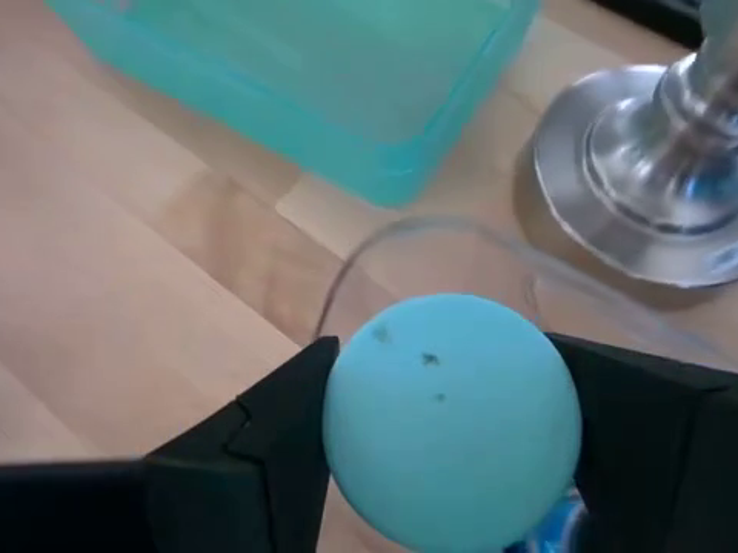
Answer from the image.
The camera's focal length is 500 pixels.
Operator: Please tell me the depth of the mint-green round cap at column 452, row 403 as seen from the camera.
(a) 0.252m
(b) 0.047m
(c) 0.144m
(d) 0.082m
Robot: d
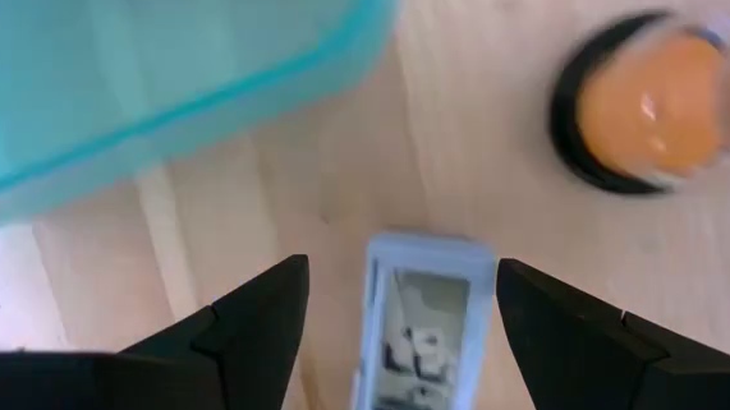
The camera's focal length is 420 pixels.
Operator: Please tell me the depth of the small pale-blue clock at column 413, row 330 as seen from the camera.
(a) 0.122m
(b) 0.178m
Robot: a
